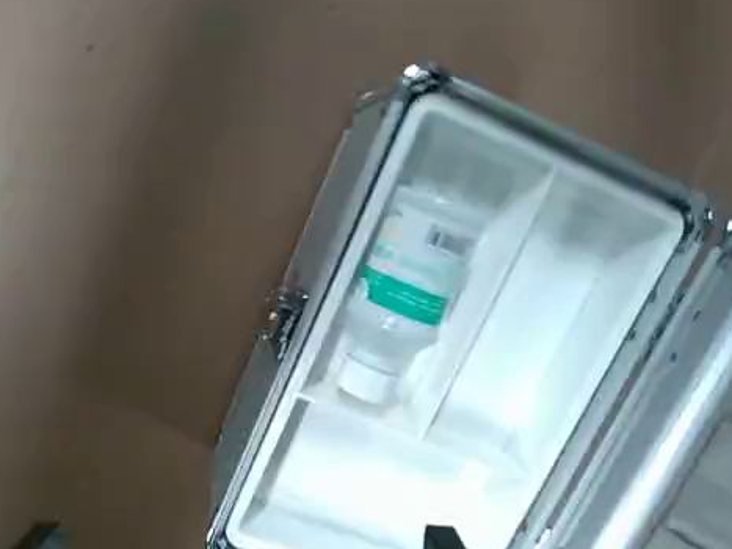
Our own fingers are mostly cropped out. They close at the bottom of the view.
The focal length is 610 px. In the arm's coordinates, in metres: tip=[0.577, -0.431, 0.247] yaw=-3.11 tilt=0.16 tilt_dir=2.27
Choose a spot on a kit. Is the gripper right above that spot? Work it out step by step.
Kit: pixel (481, 377)
Going straight down, the gripper lands at: (235, 321)
Offset right in the image: about 0.130 m
Offset up in the image: about -0.016 m
Image right, in the arm's axes = (cos(yaw), sin(yaw)) = (cos(-3.11), sin(-3.11)) = (-1.000, -0.032)
Image up, in the arm's axes = (-sin(yaw), cos(yaw)) = (0.032, -1.000)
Move = offset right * image right + offset up * image up = 0.130 * (-1.000, -0.032) + (-0.016) * (0.032, -1.000) = (-0.131, 0.012) m
Target = tip + move = (0.577, -0.431) + (-0.131, 0.012) = (0.446, -0.419) m
Distance to move = sqrt((-0.131)^2 + 0.012^2) = 0.132 m
Lined up (within 0.02 m)? 0.132 >= 0.02, so no
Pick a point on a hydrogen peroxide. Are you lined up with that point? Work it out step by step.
Hydrogen peroxide: pixel (403, 287)
Going straight down, the gripper lands at: (235, 321)
Offset right in the image: about 0.072 m
Offset up in the image: about 0.042 m
Image right, in the arm's axes = (cos(yaw), sin(yaw)) = (cos(-3.11), sin(-3.11)) = (-1.000, -0.032)
Image up, in the arm's axes = (-sin(yaw), cos(yaw)) = (0.032, -1.000)
Move = offset right * image right + offset up * image up = 0.072 * (-1.000, -0.032) + 0.042 * (0.032, -1.000) = (-0.071, -0.044) m
Target = tip + move = (0.577, -0.431) + (-0.071, -0.044) = (0.506, -0.475) m
Distance to move = sqrt((-0.071)^2 + (-0.044)^2) = 0.084 m
Lined up (within 0.02 m)? 0.084 >= 0.02, so no
